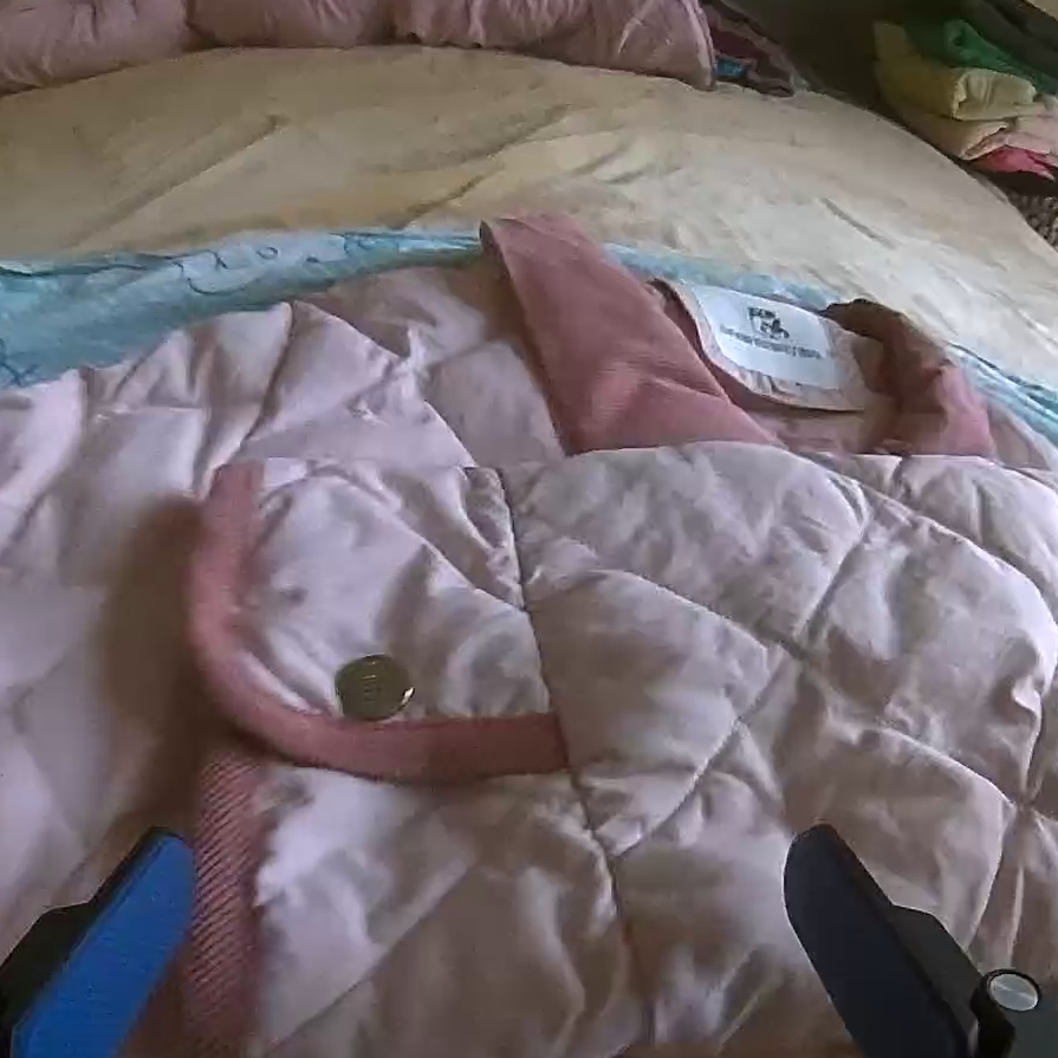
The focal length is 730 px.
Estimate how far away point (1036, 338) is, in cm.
45.5
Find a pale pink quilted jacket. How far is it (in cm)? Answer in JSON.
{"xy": [437, 712], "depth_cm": 14.6}
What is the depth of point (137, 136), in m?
0.501
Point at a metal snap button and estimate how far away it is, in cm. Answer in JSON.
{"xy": [374, 689], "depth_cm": 14.7}
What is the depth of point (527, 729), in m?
0.143
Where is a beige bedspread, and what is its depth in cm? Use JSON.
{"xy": [367, 157], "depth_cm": 44.5}
